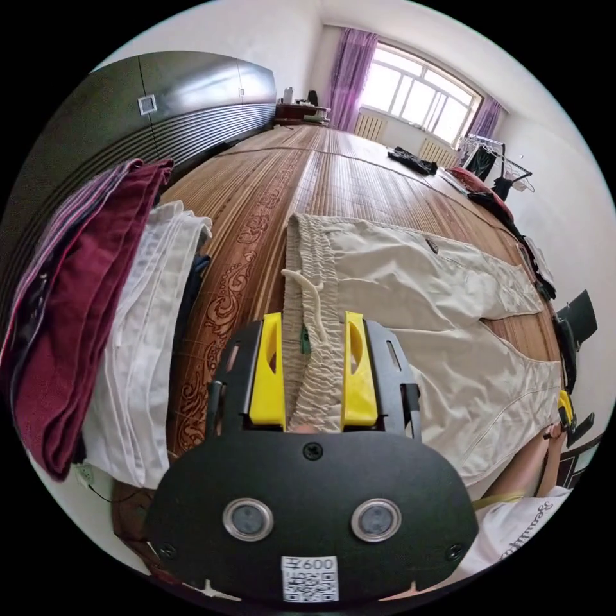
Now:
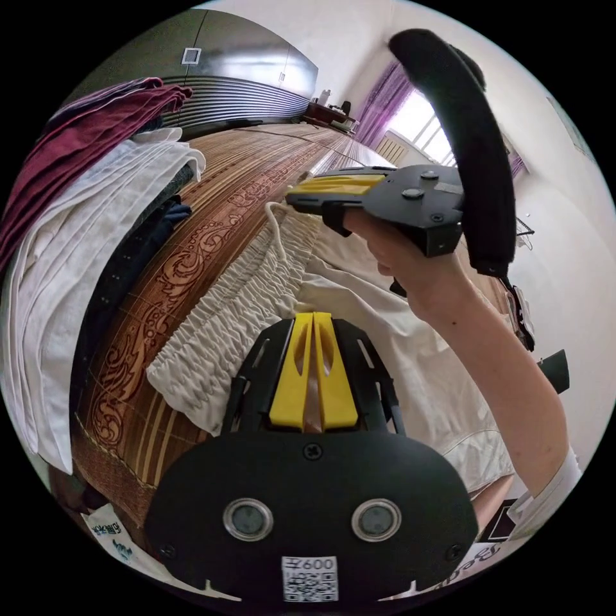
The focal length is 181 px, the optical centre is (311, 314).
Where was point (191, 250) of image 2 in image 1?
[224, 294]
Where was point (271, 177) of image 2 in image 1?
[266, 204]
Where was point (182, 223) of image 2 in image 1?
[206, 270]
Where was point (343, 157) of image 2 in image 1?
[325, 155]
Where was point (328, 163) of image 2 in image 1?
[312, 167]
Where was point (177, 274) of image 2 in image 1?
[220, 317]
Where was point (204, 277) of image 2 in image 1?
[241, 312]
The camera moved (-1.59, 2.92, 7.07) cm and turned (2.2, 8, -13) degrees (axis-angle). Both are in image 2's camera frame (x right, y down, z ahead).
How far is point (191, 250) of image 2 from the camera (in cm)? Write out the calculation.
Same point in image 1: (224, 294)
Lens distortion: too large to triangulate
Depth by eye ~ 24.3 cm
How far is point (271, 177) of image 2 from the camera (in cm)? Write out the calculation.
Same point in image 1: (266, 204)
Lens distortion: too large to triangulate
Depth by eye ~ 41.7 cm
